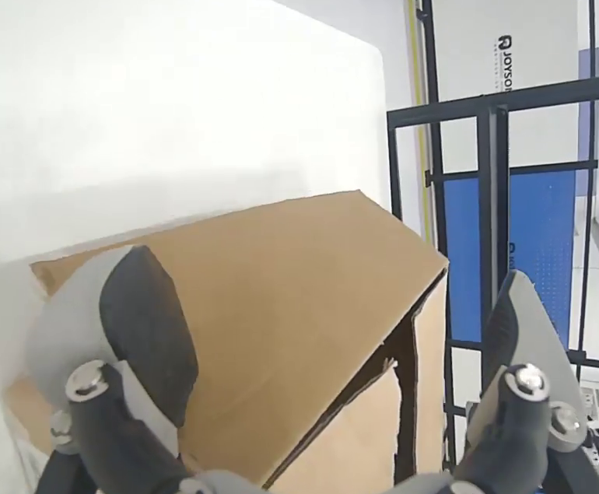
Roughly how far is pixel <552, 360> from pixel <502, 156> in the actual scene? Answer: 1.094 meters
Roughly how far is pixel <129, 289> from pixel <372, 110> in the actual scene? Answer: 0.550 meters
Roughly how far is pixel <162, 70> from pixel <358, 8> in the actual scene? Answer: 2.141 meters
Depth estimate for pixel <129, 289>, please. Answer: 0.106 meters
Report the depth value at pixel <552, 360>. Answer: 0.087 meters
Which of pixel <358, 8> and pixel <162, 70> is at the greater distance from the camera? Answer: pixel <358, 8>
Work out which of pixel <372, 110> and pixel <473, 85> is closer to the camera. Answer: pixel <372, 110>
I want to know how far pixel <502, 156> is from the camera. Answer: 1.012 meters
